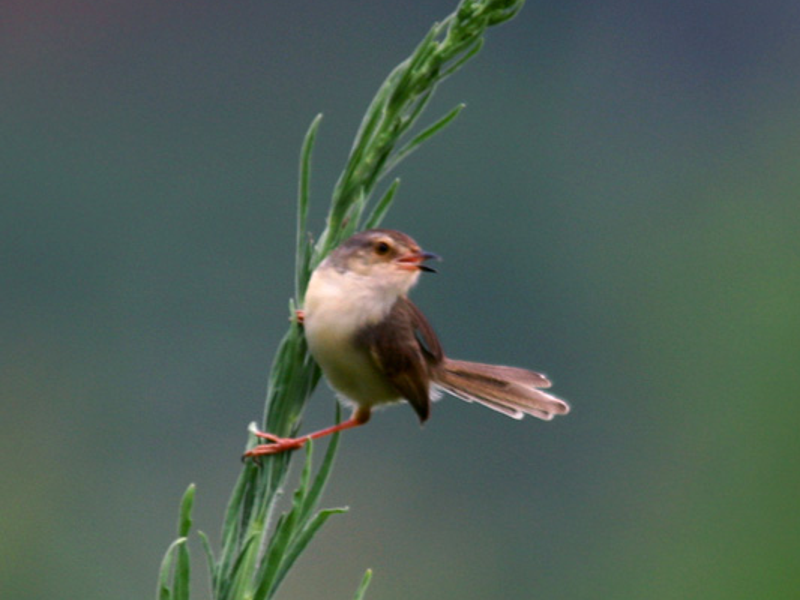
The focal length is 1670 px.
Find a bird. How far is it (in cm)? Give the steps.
Position in the image: (393, 342)
Edges: (306, 294), (553, 417)
Size in pixels = sqrt((553 - 306)^2 + (417 - 294)^2) = 276 px
Actual size: about 6.9 cm
Depth = focal length * actual size / size in pixels = 1670 * 6.9 / 276 = 41.8 cm
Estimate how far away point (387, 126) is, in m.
0.28
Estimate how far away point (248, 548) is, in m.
0.27
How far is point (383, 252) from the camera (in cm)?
43.4
